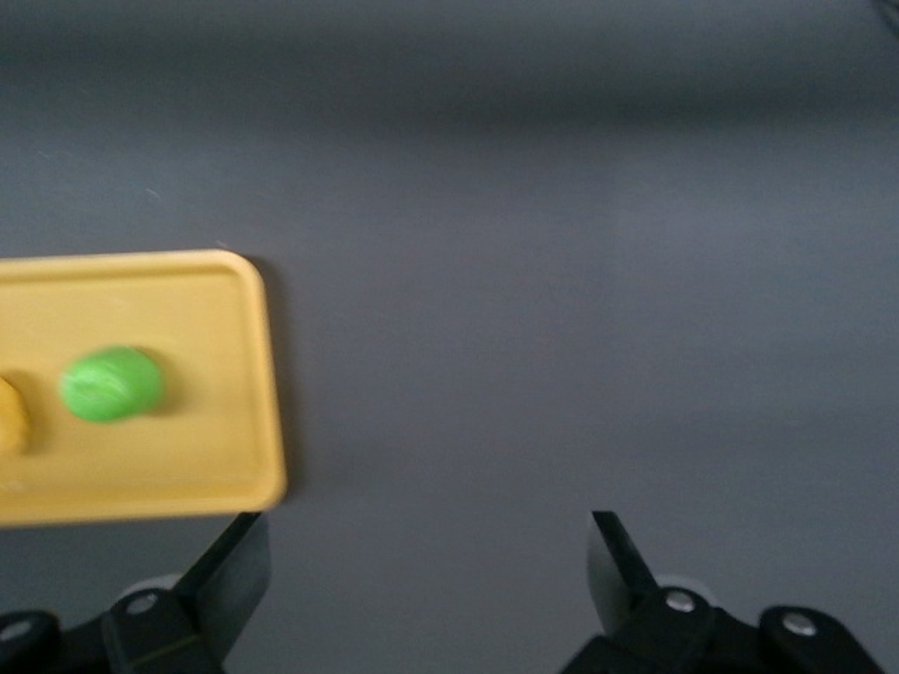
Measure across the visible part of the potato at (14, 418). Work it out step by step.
Real size ≈ 6.6 cm
Opposite edges: (14, 388), (14, 454)
Size in pixels = 454 - 388 = 66 px
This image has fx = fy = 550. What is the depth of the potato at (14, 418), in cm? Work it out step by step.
Distance = focal length * real size / size in pixels = 550 * 6.6 / 66 = 55.0 cm
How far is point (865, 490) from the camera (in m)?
0.604
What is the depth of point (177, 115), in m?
0.518
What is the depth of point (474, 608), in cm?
61.5
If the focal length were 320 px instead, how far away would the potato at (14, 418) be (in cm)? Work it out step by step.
Distance = focal length * real size / size in pixels = 320 * 6.6 / 66 = 32.0 cm
